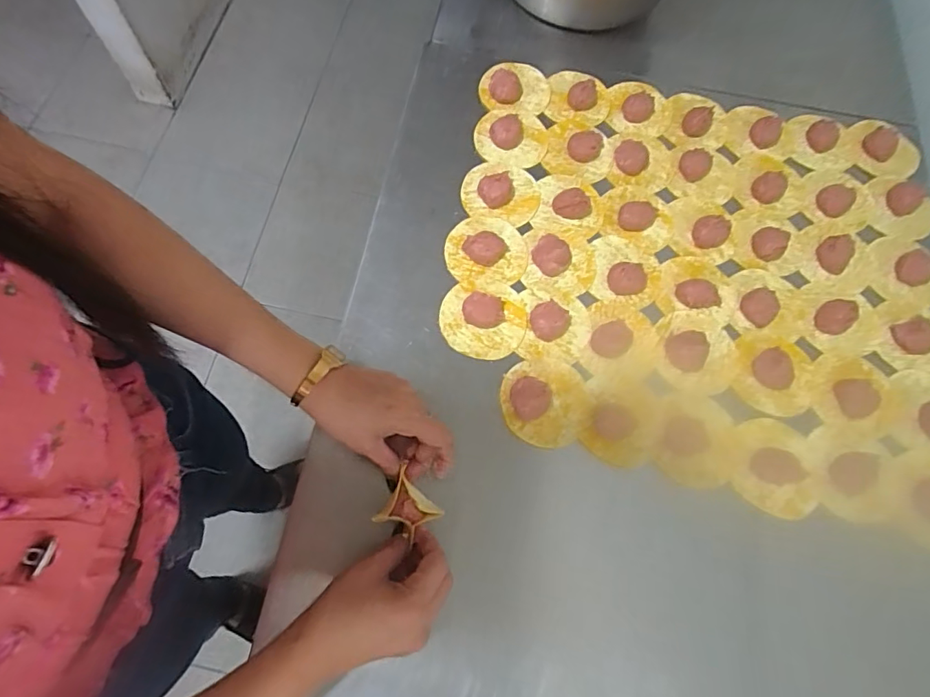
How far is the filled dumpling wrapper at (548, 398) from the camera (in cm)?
47.0
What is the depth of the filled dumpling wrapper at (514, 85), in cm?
60.8
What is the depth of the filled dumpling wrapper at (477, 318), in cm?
49.8
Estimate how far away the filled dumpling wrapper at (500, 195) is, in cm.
55.3
